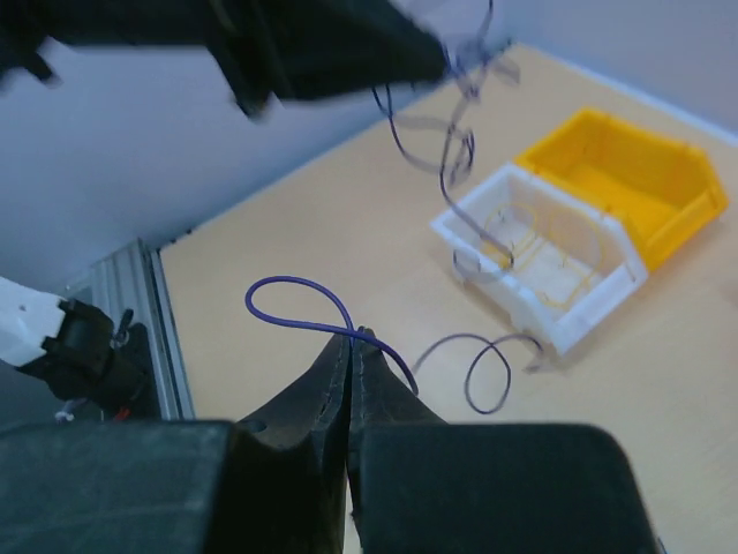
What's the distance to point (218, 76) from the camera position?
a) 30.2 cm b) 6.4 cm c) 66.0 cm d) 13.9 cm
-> c
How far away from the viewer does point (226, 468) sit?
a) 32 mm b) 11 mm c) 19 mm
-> a
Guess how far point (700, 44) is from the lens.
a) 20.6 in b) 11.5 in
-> a
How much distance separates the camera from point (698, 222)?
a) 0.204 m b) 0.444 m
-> b
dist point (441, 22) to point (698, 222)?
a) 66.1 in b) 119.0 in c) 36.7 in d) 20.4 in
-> d
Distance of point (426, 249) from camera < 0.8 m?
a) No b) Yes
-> b
